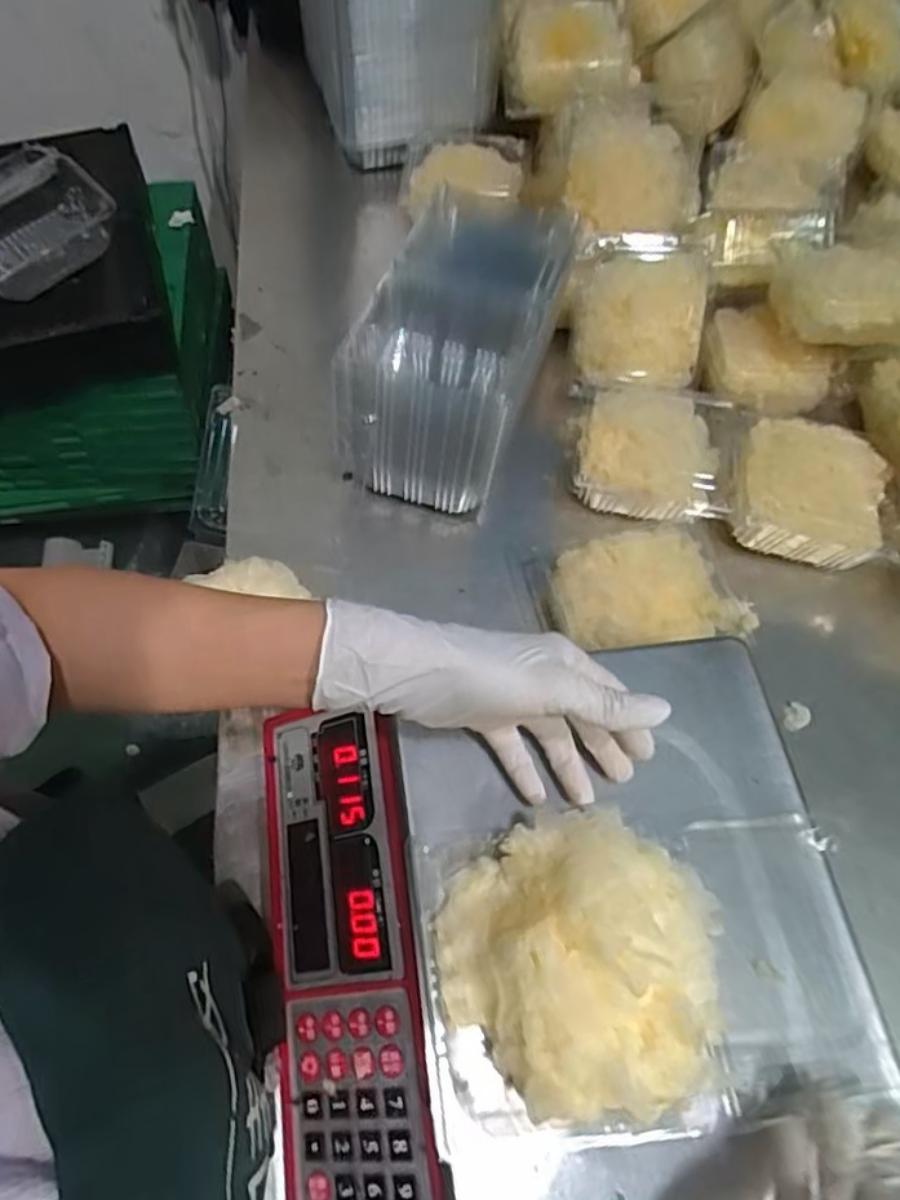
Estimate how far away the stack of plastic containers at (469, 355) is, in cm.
60.7
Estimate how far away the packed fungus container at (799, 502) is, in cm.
57.8
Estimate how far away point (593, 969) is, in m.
0.29
